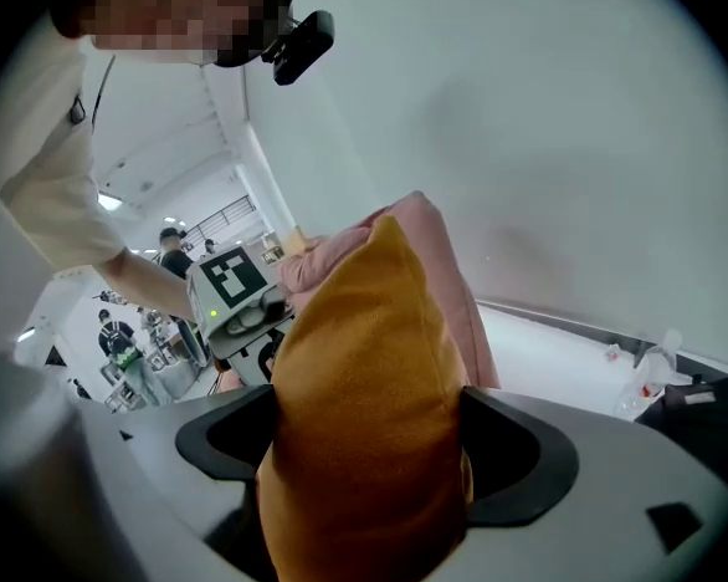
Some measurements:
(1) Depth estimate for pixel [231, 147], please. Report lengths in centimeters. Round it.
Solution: 194 cm
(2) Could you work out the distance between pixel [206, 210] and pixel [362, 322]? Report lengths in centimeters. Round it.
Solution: 688 cm
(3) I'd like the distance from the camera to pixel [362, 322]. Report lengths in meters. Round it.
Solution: 0.07 m
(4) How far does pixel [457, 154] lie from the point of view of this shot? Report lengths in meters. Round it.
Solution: 0.36 m
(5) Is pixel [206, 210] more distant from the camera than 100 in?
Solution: yep
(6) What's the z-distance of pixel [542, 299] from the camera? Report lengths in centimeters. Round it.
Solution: 37 cm
